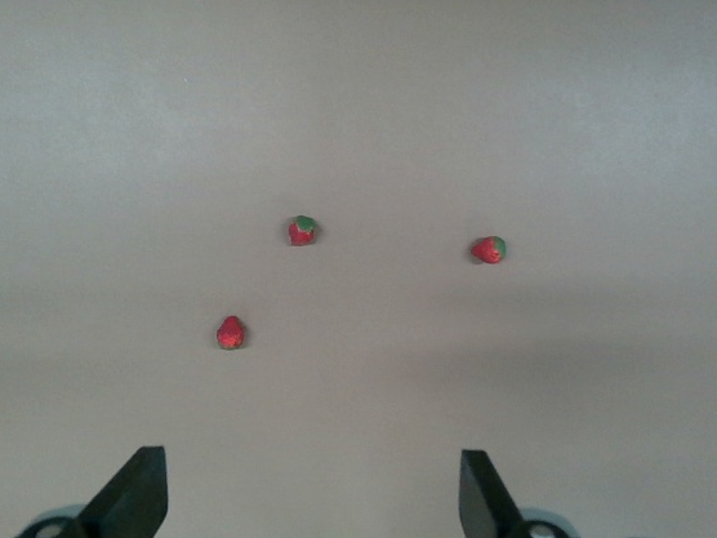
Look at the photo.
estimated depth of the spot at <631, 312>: 62.5 centimetres
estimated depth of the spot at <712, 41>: 57.2 centimetres
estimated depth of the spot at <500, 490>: 12.3 centimetres
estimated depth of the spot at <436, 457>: 64.9 centimetres
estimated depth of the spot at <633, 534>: 68.1 centimetres
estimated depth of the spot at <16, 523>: 63.9 centimetres
